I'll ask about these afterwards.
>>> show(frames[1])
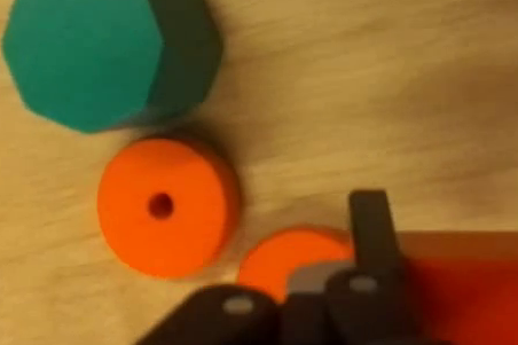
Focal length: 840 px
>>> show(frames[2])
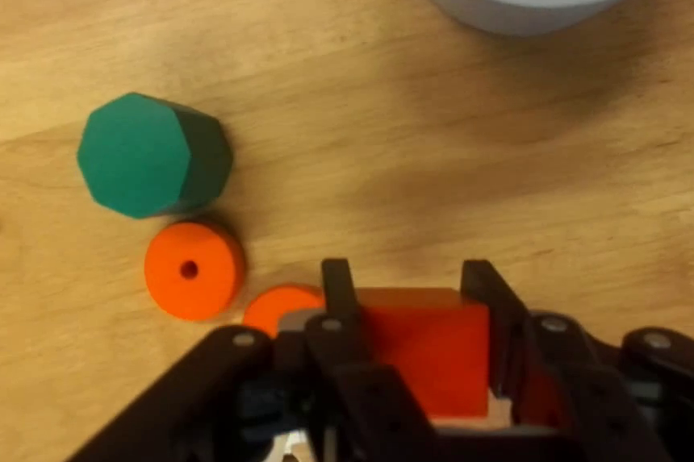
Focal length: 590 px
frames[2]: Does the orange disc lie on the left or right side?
left
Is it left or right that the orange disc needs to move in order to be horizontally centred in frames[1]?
right
